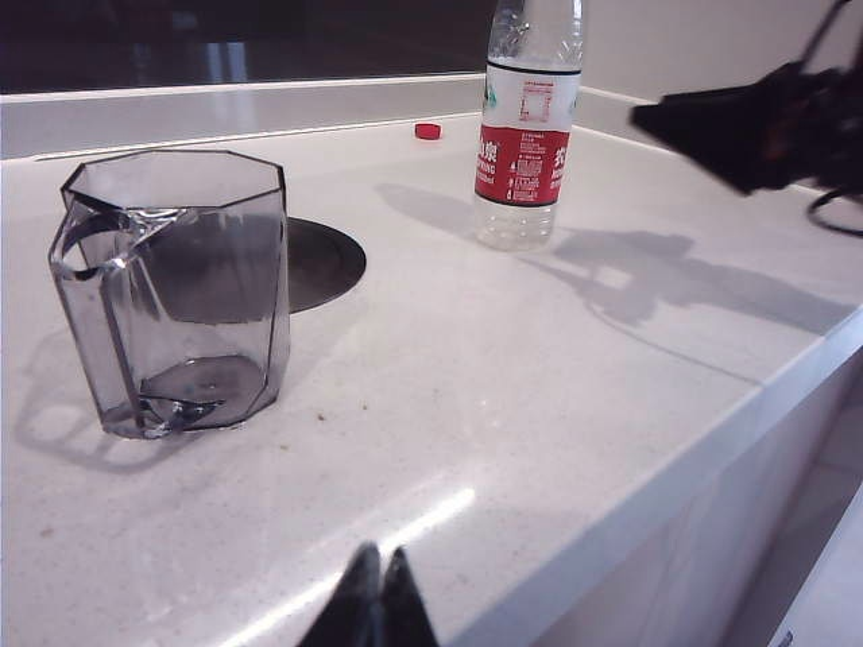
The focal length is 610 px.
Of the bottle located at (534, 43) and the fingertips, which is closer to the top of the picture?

The bottle located at (534, 43) is nearer the top of the picture than the fingertips.

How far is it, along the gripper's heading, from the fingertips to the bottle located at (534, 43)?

Still 37.5 centimeters.

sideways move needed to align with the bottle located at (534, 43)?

6.5 centimeters right, roughly.

